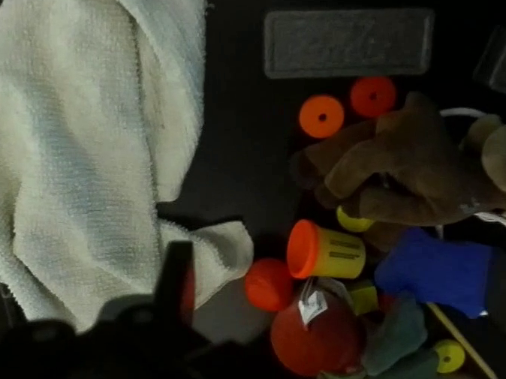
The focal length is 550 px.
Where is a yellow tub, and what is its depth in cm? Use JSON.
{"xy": [332, 252], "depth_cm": 45.2}
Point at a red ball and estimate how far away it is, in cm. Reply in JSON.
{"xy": [314, 335], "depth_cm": 46.1}
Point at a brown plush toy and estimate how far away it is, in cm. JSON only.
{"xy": [431, 174], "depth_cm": 38.7}
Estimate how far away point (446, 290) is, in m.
0.470
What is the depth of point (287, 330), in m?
0.477
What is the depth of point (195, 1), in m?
0.399
